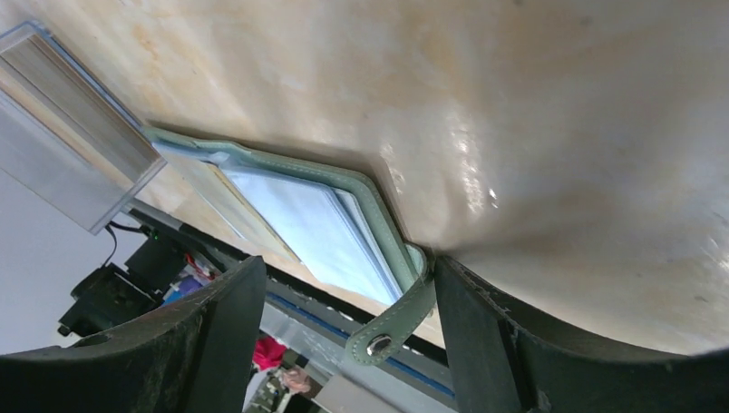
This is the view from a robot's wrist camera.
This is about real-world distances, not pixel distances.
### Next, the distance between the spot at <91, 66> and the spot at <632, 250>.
0.243 meters

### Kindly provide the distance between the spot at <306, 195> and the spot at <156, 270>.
0.438 meters

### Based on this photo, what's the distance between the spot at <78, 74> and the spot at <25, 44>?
0.023 meters

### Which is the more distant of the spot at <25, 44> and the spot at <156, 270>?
the spot at <156, 270>

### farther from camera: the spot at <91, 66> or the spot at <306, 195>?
the spot at <91, 66>

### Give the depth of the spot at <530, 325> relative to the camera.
0.083 meters

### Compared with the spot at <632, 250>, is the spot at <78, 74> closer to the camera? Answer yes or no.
no

